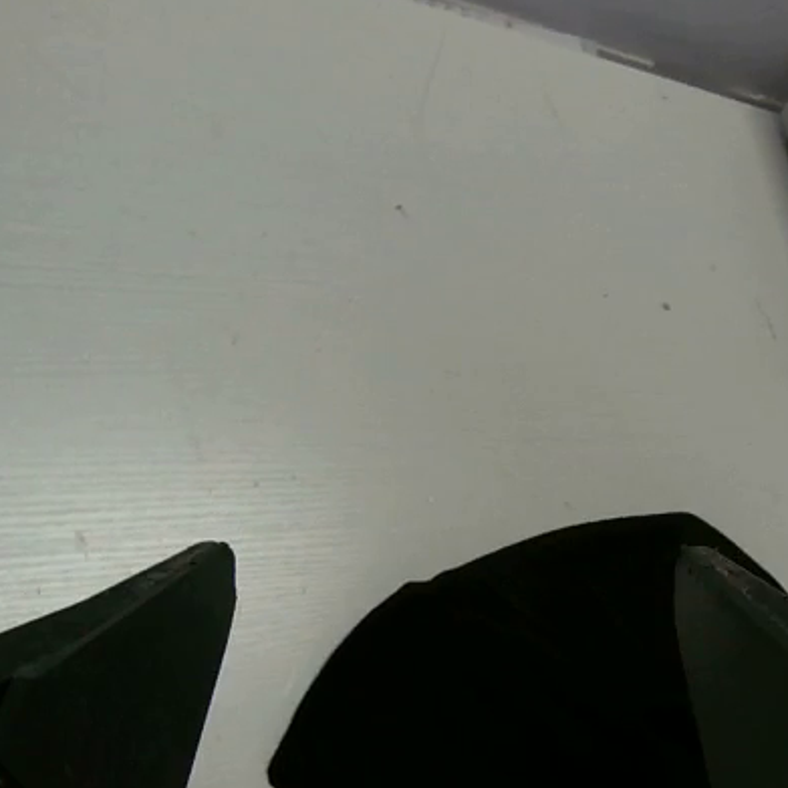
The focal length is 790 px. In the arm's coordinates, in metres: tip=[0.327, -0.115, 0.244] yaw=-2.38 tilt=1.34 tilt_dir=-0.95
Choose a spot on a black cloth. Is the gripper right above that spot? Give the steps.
Black cloth: at (490, 748)
Where the gripper would land: (190, 702)
Error right in the picture ≈ 0.144 m
Error up in the picture ≈ -0.011 m
Picture right, in the arm's axes = (cos(yaw), sin(yaw)) = (cos(-2.38), sin(-2.38)) = (-0.724, -0.690)
Picture up, in the arm's axes = (-sin(yaw), cos(yaw)) = (0.690, -0.724)
Move = error right × picture right + error up × picture up = 0.144 × (-0.724, -0.690) + (-0.011) × (0.690, -0.724) = (-0.112, -0.091) m
New position = tip + move = (0.327, -0.115) + (-0.112, -0.091) = (0.215, -0.206) m
Length of the move = √((-0.112)² + (-0.091)²) = 0.144 m
Lined up (within 0.02 m)? 0.144 ≥ 0.02, so no
